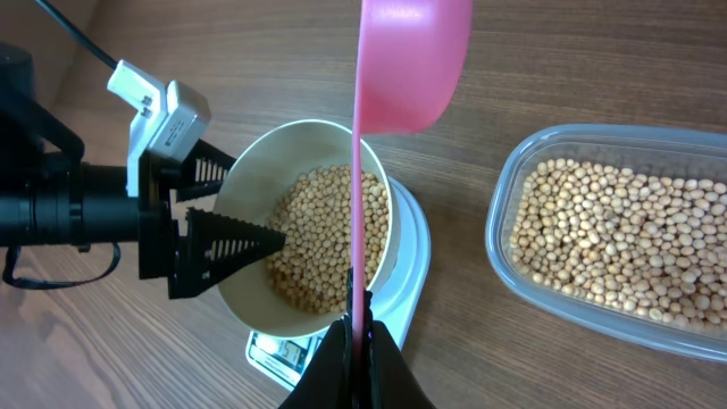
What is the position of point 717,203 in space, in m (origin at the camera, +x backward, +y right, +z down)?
(-0.223, 0.218, 0.000)

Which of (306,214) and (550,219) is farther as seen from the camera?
(306,214)

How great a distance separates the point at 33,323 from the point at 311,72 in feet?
2.008

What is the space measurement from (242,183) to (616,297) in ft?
0.966

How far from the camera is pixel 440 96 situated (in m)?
0.110

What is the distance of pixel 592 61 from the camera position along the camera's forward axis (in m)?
0.303

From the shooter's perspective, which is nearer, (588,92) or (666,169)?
(666,169)

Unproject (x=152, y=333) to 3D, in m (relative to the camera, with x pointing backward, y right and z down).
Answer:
(-0.463, -0.262, 0.164)

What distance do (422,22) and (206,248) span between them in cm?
20.9

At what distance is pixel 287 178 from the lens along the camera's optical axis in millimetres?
351

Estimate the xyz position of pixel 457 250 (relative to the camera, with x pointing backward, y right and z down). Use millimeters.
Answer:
(-317, 84, 40)

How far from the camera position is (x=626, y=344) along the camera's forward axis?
0.250 m

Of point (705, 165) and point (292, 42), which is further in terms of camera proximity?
point (292, 42)

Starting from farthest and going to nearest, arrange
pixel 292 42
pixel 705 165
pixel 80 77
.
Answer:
pixel 80 77 > pixel 292 42 > pixel 705 165

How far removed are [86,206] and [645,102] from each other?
0.408 metres

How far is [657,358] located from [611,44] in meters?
0.240

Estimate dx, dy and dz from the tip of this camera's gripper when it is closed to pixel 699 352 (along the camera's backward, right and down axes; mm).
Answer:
(-90, 172, 40)

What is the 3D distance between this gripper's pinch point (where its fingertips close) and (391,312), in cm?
21.9

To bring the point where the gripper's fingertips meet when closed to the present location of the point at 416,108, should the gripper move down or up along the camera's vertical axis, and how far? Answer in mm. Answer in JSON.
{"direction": "up", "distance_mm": 64}

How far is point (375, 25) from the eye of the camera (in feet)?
0.317

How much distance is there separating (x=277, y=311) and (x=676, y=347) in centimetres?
25.5

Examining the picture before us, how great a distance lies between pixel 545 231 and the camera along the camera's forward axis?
0.846 ft

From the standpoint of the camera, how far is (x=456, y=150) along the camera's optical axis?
1.111 feet

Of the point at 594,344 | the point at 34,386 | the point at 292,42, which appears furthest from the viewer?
the point at 34,386

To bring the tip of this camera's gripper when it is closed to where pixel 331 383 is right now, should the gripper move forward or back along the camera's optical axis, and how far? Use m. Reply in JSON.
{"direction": "back", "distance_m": 0.033}

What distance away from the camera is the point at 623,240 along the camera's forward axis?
9.68 inches

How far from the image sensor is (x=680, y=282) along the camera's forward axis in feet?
0.728
